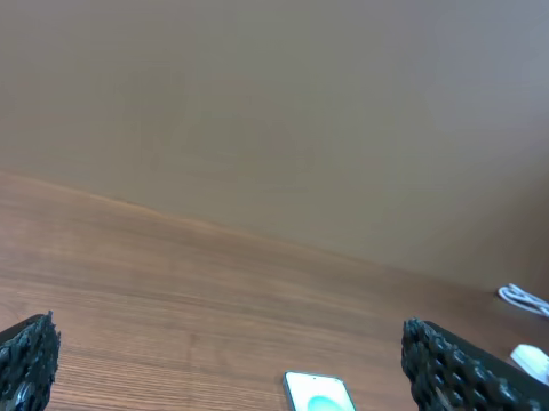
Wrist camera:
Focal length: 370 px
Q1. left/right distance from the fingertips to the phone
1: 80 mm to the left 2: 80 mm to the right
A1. 2

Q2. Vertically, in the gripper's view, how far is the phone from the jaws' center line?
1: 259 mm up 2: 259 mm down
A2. 2

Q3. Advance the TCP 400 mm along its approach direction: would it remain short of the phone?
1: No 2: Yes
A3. 1

